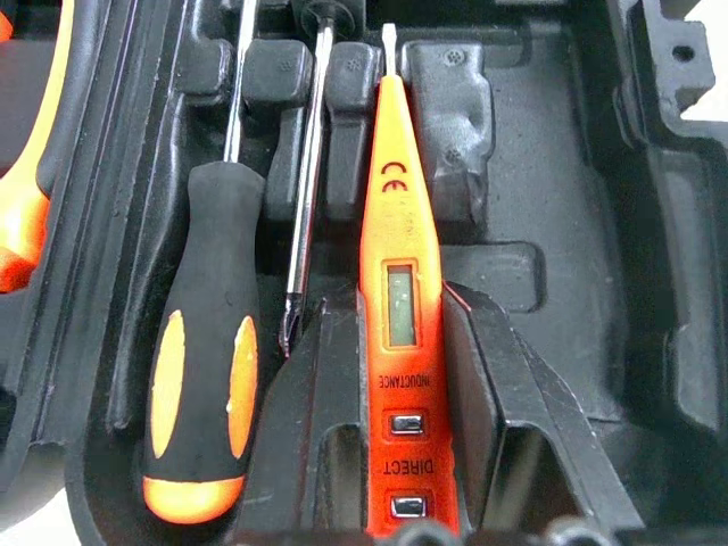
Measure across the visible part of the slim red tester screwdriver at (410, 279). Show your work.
Actual size ≈ 1.6 cm
Endpoints: (359, 281), (440, 278)
Size in the image = √((440 - 359)² + (281 - 278)²) = 81 px
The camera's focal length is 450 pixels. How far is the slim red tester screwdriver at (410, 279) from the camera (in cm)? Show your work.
Distance from the camera = focal length · actual size / size in the image = 450 · 1.6 / 81 = 8.9 cm
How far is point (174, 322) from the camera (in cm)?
9.6
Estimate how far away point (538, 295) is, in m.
0.115
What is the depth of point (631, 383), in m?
0.104
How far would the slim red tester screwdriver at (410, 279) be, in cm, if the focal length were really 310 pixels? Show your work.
Distance from the camera = focal length · actual size / size in the image = 310 · 1.6 / 81 = 6.1 cm
